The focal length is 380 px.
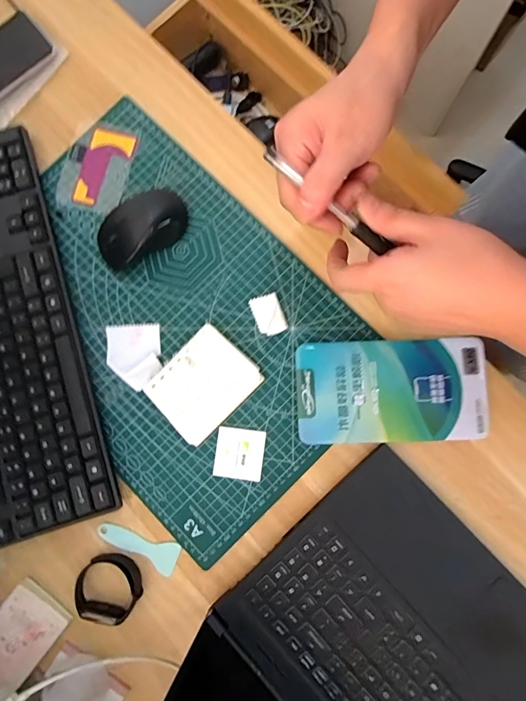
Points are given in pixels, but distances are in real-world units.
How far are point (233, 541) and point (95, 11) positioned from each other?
64.9cm

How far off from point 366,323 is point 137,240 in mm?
254

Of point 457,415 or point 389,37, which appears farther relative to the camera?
point 457,415

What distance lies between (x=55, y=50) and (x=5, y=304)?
31.2 centimetres

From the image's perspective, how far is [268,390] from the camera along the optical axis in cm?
40.5

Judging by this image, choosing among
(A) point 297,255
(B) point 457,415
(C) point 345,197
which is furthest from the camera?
(A) point 297,255

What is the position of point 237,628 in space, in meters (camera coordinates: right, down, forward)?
(-0.024, 0.265, 0.365)

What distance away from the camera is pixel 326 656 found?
35.9 centimetres

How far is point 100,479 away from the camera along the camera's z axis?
1.263 feet

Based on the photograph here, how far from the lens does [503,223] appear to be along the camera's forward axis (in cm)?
59.4

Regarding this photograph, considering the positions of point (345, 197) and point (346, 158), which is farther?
point (345, 197)

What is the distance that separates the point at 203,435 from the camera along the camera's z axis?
1.313 ft

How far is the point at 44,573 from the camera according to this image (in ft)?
1.311

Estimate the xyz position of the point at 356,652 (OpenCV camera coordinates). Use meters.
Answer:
(0.087, 0.283, 0.359)

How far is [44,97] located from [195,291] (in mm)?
301

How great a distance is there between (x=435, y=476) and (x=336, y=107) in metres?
0.347

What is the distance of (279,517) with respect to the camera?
390 millimetres

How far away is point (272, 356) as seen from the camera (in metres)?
0.409

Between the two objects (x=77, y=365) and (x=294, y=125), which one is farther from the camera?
(x=77, y=365)

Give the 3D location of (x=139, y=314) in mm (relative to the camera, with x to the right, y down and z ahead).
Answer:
(-137, -40, 424)

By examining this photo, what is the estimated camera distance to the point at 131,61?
46.9cm

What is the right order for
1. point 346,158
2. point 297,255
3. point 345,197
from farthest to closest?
point 297,255 > point 345,197 > point 346,158

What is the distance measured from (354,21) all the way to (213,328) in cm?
121.4
